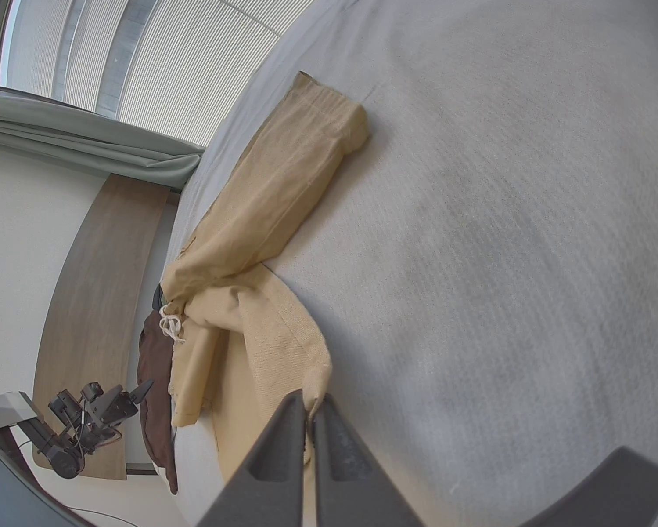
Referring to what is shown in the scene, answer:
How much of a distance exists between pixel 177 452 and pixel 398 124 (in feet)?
1.850

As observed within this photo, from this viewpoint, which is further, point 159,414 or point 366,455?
point 159,414

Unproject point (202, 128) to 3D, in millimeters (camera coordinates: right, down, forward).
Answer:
(-672, -744, 1025)

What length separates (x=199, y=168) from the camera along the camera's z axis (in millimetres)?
956

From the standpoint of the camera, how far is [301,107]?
21.9 centimetres

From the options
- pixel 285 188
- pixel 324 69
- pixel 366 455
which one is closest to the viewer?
pixel 366 455

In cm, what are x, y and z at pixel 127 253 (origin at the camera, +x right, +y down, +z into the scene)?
(-96.4, -5.6, 85.4)

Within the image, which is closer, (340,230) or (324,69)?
(340,230)

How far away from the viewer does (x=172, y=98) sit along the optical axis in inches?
32.53

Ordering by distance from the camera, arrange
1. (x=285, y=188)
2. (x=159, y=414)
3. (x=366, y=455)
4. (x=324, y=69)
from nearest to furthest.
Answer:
(x=366, y=455), (x=285, y=188), (x=324, y=69), (x=159, y=414)

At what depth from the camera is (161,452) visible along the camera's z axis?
0.317 meters

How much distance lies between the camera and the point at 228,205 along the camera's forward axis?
27.8 centimetres

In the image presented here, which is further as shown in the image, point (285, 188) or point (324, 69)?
point (324, 69)

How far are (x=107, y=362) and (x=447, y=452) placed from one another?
1.097 metres

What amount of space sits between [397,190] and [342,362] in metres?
0.090

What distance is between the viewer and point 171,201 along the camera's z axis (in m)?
1.158

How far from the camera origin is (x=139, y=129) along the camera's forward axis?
0.816 meters

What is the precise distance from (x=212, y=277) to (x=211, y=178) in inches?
17.82

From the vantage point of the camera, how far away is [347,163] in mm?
145

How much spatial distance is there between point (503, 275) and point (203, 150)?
54.90 inches

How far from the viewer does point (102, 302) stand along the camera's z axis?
26.82 inches

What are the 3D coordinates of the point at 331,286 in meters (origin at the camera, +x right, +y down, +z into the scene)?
(0.001, 0.013, 0.129)

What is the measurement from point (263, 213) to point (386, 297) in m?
0.107
